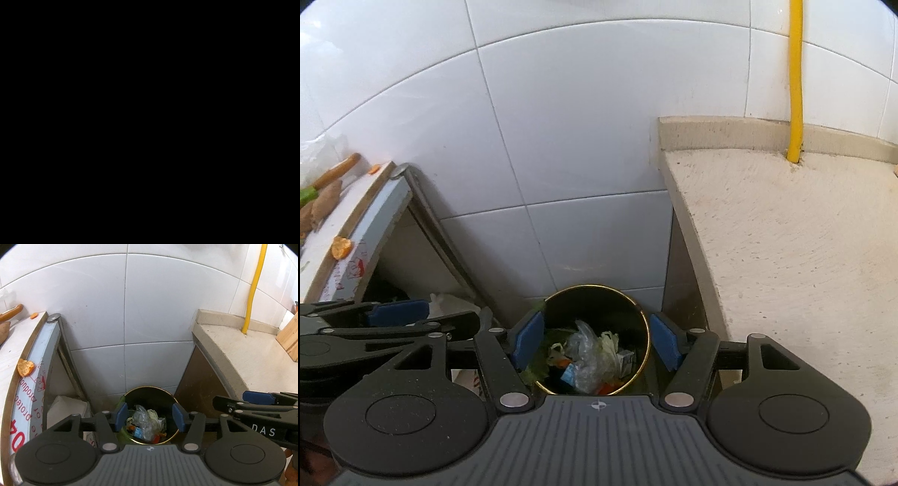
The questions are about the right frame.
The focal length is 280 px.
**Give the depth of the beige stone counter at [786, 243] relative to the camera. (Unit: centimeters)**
about 20.6cm

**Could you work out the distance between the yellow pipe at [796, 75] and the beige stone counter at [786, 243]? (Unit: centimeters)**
about 22.9cm

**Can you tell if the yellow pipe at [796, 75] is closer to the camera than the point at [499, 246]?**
yes

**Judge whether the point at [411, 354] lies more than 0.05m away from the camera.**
yes

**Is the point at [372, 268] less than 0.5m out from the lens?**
yes

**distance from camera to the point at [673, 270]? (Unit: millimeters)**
about 483mm

